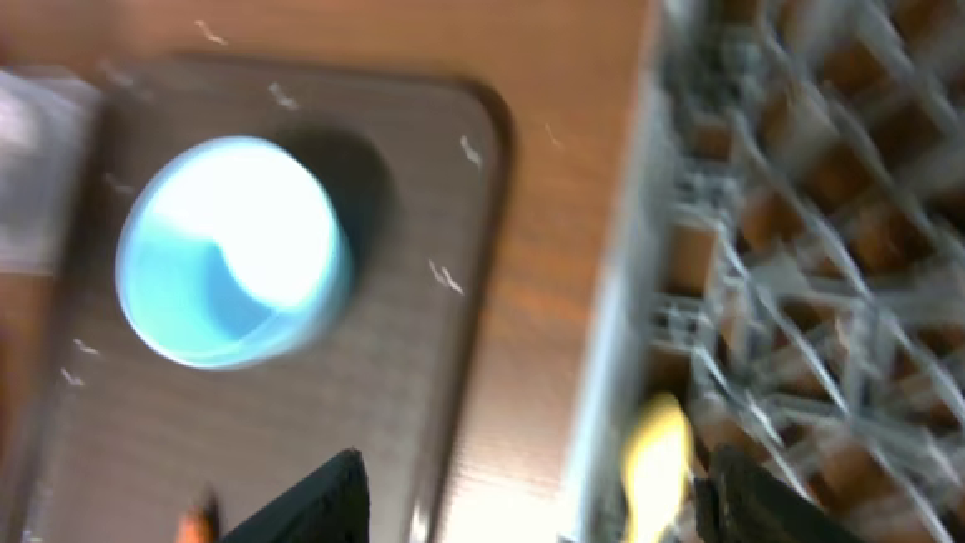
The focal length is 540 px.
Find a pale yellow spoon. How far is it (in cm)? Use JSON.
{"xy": [658, 447], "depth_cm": 23.3}
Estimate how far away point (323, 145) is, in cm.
33.3
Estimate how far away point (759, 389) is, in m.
0.25
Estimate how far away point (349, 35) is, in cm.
33.6
